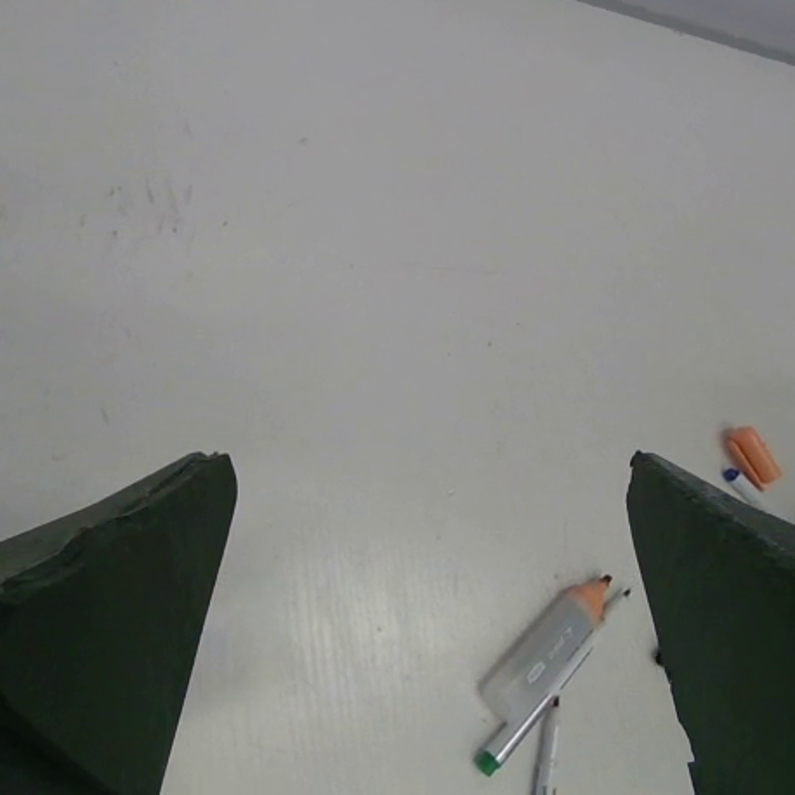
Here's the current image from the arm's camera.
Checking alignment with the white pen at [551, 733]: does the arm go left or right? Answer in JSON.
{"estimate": "right"}
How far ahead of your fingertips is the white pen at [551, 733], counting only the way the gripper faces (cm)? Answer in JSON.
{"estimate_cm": 0.8}
